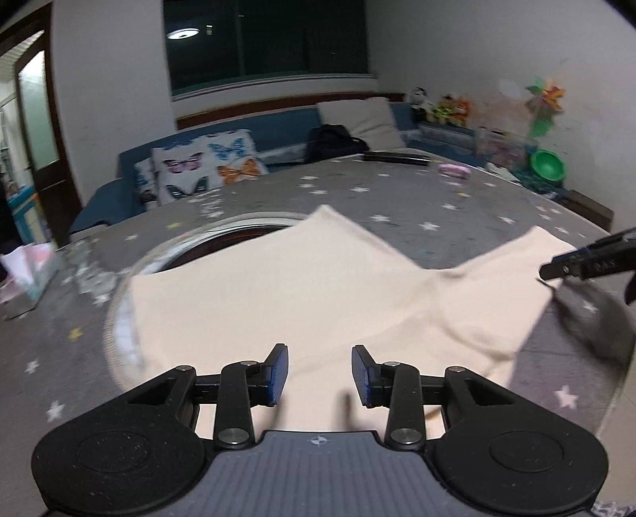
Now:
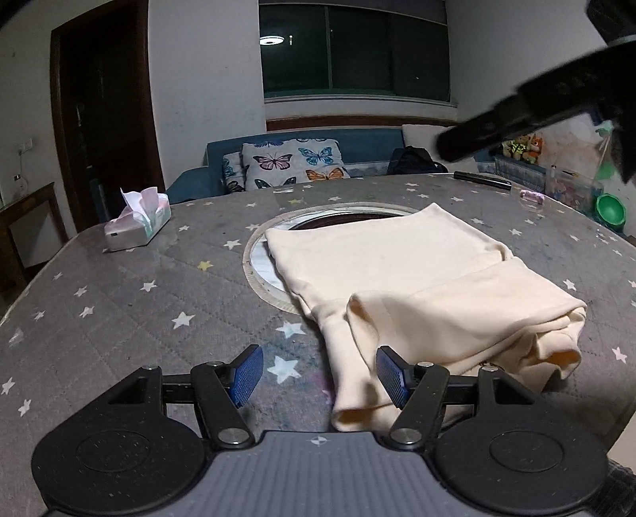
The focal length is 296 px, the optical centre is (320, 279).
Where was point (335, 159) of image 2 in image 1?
[248, 150]
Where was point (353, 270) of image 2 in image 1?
[211, 327]
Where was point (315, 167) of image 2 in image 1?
[226, 162]
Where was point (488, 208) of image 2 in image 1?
[398, 196]
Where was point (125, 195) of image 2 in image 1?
[7, 258]
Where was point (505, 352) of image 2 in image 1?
hidden
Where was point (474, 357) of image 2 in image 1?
hidden
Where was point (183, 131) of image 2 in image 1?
[94, 145]
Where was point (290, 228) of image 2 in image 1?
[160, 267]
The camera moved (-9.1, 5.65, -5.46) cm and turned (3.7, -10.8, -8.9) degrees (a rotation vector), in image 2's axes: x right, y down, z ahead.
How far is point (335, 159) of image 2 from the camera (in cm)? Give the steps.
In image 1: (248, 150)
Lens distortion: too large to triangulate
Depth by eye ~ 162.8 cm
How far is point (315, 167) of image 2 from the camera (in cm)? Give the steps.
In image 1: (226, 162)
Lens distortion: too large to triangulate
Depth by eye ~ 156.5 cm
